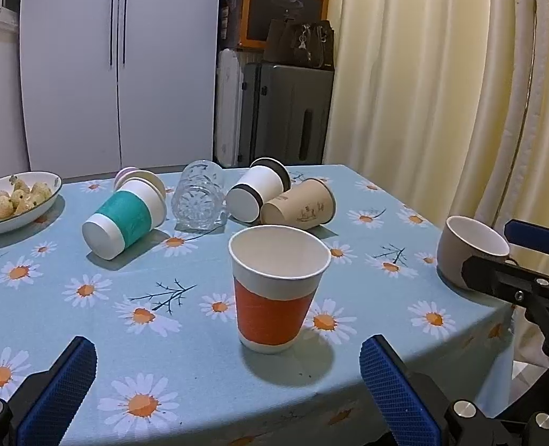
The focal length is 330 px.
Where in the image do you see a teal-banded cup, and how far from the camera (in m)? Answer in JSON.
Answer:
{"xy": [125, 224], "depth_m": 0.343}

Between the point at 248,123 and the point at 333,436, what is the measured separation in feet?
4.37

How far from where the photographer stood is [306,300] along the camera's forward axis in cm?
24.4

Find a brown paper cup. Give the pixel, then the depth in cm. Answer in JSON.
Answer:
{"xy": [301, 210], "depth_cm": 42.2}

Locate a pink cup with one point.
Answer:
(125, 174)

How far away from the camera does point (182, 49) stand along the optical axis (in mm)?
1438

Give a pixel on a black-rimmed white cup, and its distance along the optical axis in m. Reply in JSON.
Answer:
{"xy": [258, 196], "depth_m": 0.447}

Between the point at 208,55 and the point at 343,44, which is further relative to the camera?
the point at 208,55

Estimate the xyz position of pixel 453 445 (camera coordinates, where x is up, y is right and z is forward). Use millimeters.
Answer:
(-52, 46, 58)

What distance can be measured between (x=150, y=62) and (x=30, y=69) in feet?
2.00

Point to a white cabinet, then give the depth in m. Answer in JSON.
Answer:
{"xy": [122, 25], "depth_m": 1.249}

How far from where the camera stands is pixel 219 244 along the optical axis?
0.41 m

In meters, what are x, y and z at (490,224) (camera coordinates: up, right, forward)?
(0.011, 0.673, 0.864)

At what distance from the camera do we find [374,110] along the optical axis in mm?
1235

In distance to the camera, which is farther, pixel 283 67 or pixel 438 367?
pixel 283 67

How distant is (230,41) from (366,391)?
155.0 centimetres

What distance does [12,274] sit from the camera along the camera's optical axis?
0.960 ft

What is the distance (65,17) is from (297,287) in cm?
165.8

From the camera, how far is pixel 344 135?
137.0cm

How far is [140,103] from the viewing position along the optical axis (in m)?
1.48

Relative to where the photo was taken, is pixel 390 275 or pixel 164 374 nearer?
pixel 164 374

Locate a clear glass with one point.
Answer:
(198, 202)

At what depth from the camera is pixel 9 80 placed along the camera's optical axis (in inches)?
41.18
